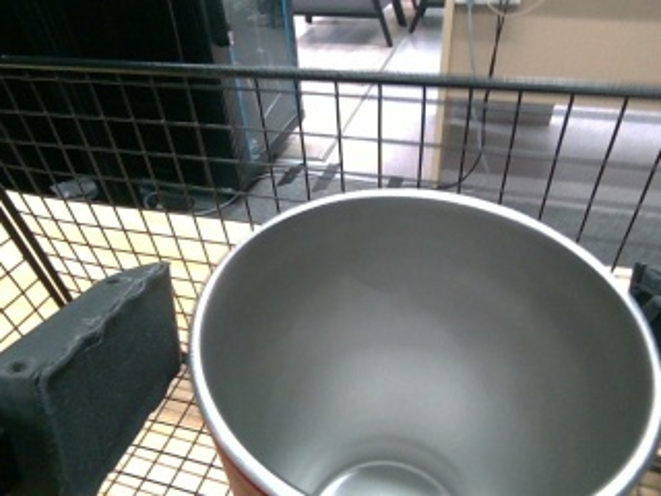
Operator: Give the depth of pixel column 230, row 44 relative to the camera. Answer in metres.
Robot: Pixel column 230, row 44 sits about 1.252 m away.
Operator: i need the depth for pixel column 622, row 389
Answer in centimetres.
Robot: Roughly 7.9 cm.
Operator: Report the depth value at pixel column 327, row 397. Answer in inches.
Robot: That's 5.3 in.
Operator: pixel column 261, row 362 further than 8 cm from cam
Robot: yes
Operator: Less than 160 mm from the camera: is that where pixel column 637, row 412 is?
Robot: yes
